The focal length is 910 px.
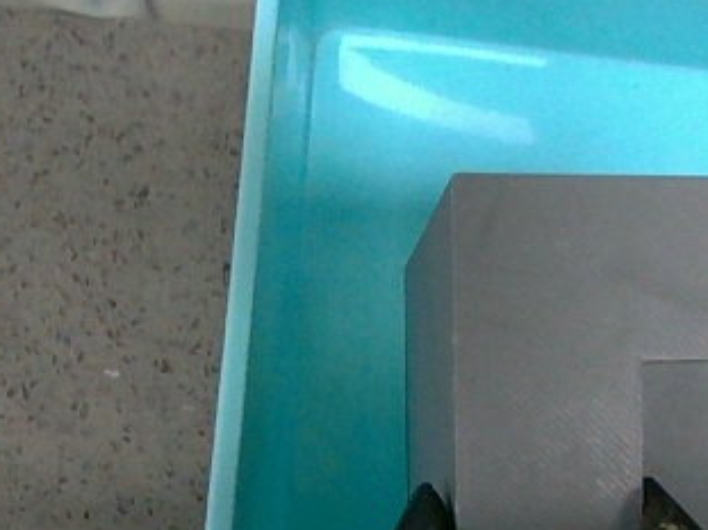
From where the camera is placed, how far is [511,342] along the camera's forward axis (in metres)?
0.09

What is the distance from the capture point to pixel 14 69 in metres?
0.28

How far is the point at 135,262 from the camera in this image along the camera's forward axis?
0.26 meters

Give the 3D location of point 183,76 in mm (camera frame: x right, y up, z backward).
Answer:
(-50, 55, -281)

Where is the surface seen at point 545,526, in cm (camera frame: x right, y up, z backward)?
(1.9, -2.6, -8.8)

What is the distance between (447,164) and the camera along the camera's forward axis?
0.27m

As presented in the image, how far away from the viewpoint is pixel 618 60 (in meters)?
0.29

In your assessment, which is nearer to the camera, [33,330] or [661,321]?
[661,321]

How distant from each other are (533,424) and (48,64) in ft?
0.75

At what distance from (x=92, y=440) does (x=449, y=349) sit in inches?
6.57

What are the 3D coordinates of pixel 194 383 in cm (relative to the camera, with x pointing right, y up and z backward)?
(-4.2, -3.2, -24.5)

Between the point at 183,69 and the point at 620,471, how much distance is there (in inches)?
8.75

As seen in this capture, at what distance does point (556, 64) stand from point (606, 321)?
0.687 feet

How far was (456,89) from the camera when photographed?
280 mm

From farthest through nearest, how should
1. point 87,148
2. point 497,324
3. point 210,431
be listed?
1. point 87,148
2. point 210,431
3. point 497,324

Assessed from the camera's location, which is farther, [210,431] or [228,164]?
[228,164]

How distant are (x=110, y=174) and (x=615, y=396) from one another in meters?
0.20

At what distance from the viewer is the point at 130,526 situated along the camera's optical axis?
0.23m

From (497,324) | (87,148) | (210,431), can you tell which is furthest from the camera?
(87,148)

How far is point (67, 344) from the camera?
0.810 ft

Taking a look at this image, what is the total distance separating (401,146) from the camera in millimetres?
271

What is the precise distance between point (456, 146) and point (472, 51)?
0.109 ft
